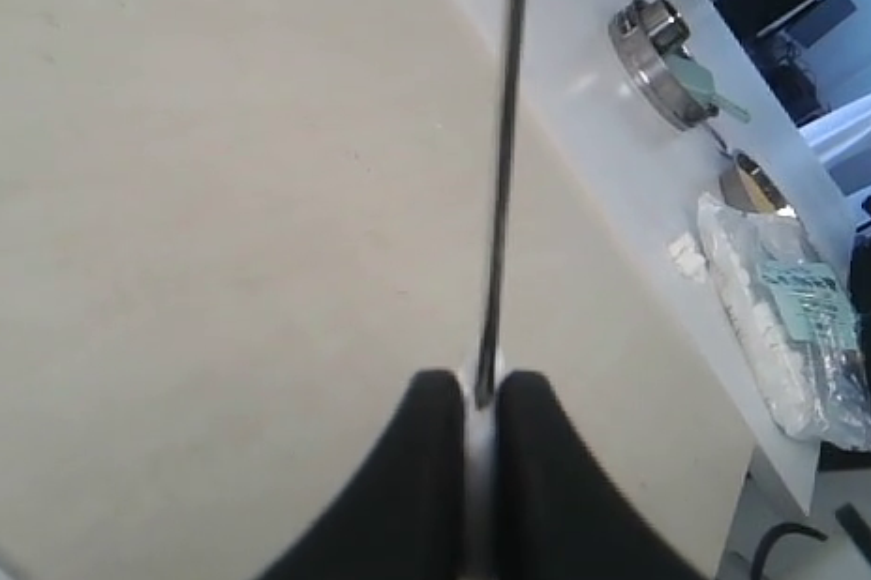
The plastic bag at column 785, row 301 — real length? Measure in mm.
277 millimetres
